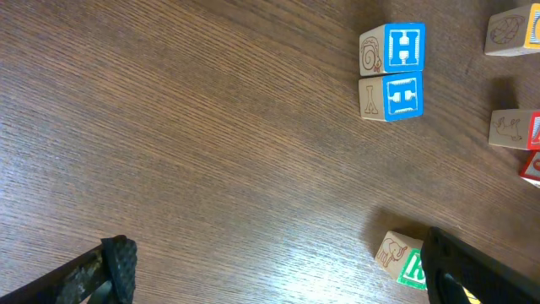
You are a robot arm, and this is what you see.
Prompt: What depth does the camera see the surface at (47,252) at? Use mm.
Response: 181 mm or so.

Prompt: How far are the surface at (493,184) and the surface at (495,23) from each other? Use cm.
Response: About 14.1 cm apart.

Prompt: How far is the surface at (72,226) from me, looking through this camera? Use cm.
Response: About 18.1 cm from the camera.

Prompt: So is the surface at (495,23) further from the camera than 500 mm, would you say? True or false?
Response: False.

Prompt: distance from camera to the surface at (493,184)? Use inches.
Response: Somewhere near 10.0 in.

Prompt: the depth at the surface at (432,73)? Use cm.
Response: 22.0 cm.

